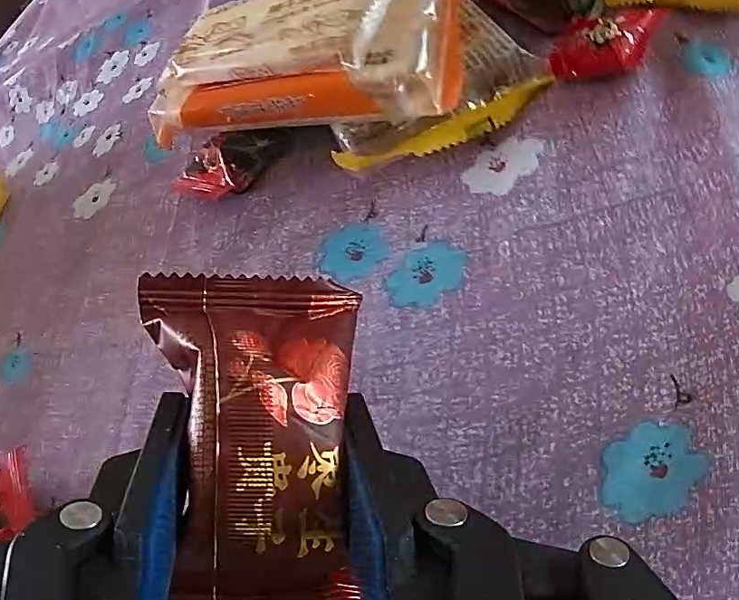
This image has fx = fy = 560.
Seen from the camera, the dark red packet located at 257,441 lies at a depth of 10.0 centimetres.
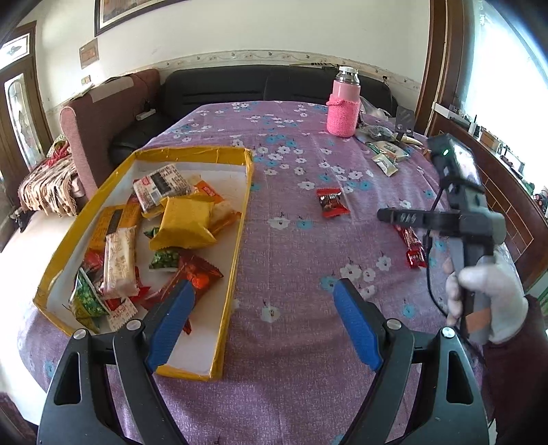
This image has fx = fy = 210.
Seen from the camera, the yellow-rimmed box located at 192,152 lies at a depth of 33.1 centimetres.
